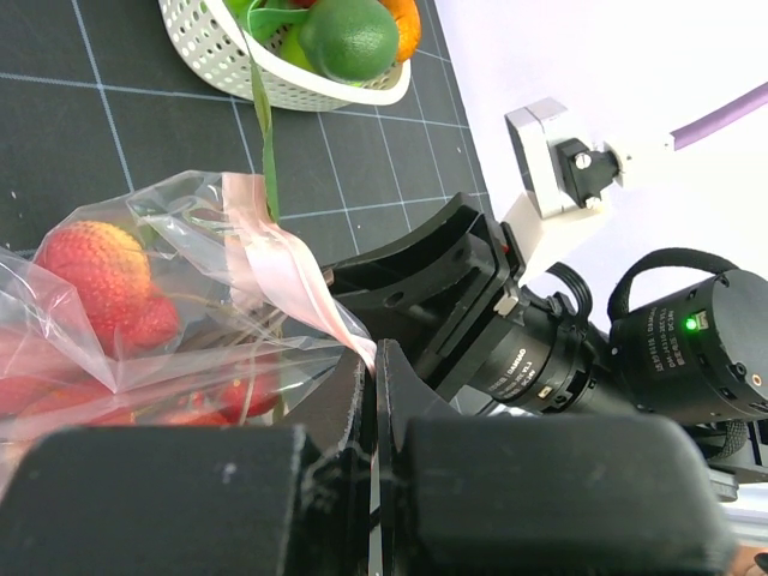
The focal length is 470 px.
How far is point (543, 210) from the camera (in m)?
0.191
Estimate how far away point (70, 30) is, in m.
0.313
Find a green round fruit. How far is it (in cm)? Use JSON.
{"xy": [348, 36], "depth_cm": 34.8}
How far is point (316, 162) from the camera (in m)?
0.471
